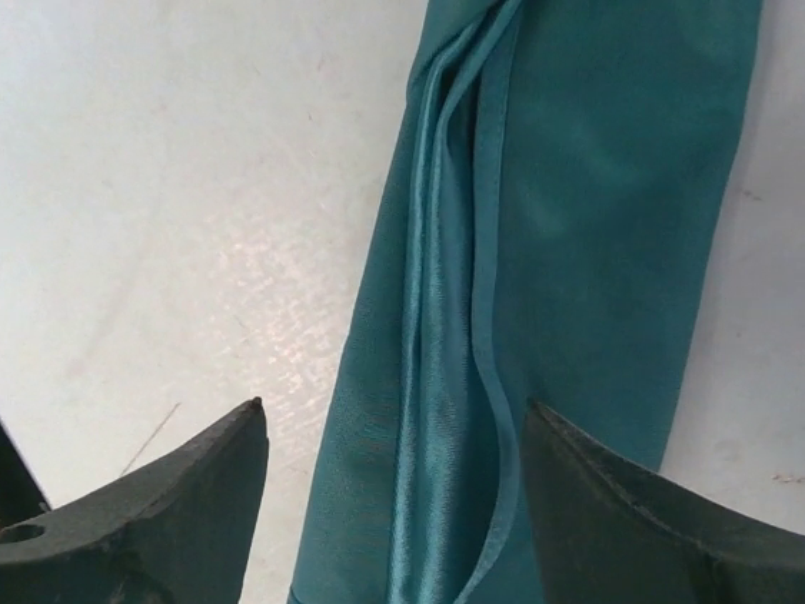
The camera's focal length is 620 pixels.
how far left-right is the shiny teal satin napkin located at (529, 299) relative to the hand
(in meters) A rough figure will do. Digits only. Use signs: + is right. +0.04
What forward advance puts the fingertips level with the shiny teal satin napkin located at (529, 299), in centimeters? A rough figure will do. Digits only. 4
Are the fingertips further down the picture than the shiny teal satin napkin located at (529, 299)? yes
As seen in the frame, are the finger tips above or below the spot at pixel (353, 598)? above
